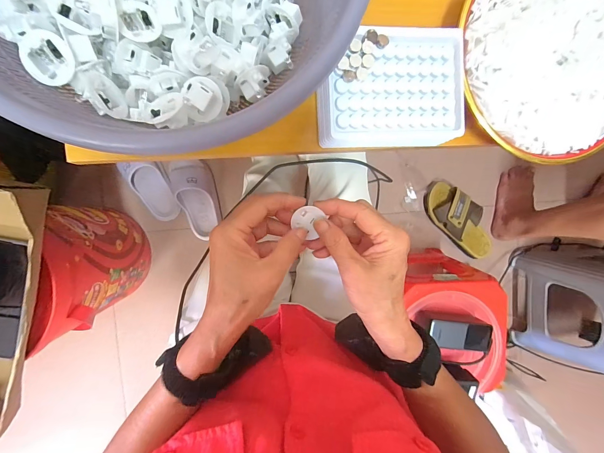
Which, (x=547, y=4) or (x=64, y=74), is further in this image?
(x=547, y=4)

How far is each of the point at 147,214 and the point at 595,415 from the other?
2048mm

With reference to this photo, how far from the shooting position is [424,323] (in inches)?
22.44

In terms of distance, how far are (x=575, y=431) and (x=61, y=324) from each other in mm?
2078

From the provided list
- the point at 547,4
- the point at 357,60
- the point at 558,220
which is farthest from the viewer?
the point at 558,220

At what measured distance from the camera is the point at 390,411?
244 mm

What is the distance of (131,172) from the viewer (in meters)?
0.690

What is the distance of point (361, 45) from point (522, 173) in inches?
33.97

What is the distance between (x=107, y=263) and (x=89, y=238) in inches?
2.46

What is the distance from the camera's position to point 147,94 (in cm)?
21.9

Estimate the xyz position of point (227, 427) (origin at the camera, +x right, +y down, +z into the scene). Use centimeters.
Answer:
(-5.6, 15.3, 21.4)

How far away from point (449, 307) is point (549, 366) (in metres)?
1.368

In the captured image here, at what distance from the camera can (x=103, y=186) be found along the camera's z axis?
735 millimetres

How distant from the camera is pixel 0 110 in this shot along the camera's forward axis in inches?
6.03

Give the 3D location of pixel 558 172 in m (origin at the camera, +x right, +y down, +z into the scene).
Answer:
(0.821, -0.173, 0.901)

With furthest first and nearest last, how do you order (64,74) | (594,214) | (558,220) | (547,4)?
(558,220)
(594,214)
(547,4)
(64,74)

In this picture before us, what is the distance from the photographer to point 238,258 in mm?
216

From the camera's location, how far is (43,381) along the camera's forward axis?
0.889 m

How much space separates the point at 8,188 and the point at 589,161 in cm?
153.5

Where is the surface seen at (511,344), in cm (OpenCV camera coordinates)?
(67.7, 38.2, 90.9)

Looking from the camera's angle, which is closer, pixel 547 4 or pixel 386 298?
pixel 386 298

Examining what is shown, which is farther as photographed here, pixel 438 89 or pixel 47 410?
pixel 47 410

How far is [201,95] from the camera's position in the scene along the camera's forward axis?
21.1 centimetres
